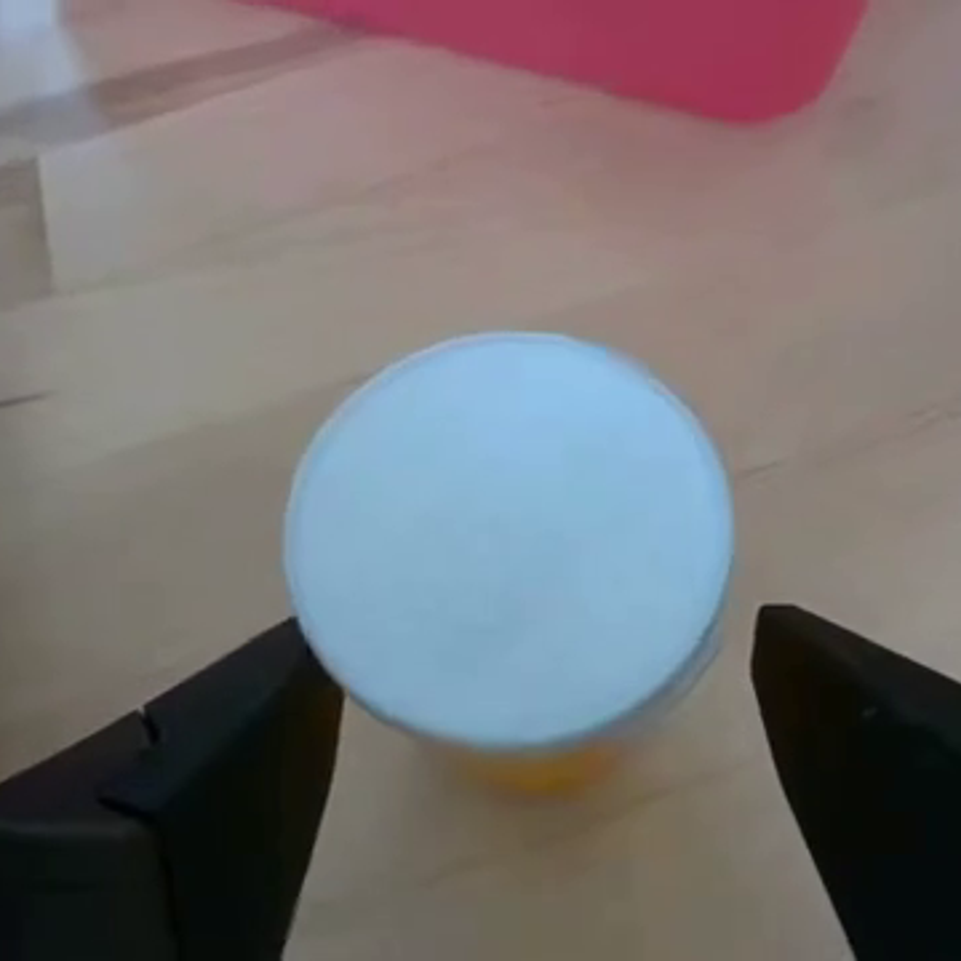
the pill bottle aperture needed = 43 mm
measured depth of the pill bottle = 81 mm
